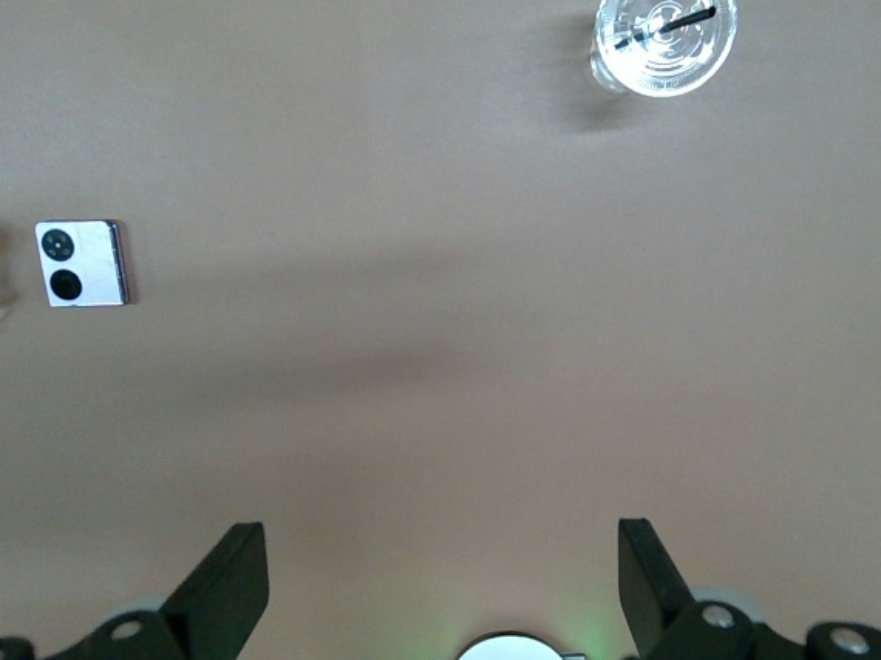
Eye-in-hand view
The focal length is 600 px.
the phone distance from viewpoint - 23.2 inches
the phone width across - 3.1 inches
